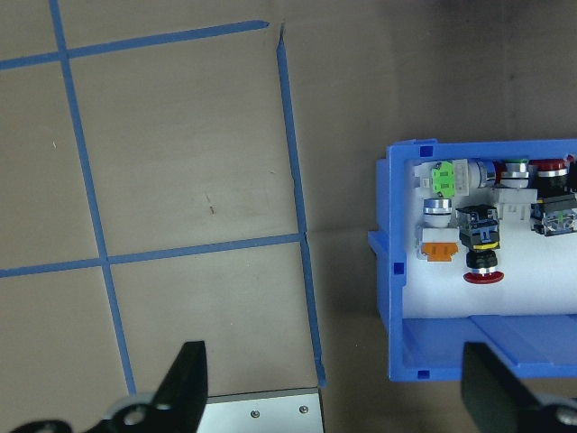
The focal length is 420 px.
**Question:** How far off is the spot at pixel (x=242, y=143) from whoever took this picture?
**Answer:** 46.8 cm

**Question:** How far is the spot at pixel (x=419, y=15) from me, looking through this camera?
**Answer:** 43.8 cm

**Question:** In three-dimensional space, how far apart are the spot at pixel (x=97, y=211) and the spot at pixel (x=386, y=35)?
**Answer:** 37.9 cm

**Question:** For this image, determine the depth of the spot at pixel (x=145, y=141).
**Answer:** 47.3 cm

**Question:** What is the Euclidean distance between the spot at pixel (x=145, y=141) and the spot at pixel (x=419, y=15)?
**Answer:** 32.7 cm

